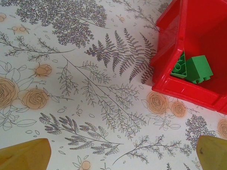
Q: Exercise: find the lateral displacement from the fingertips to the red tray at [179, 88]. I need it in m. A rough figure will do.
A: right: 0.08 metres
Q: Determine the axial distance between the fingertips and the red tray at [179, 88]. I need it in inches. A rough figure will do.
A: 5 inches
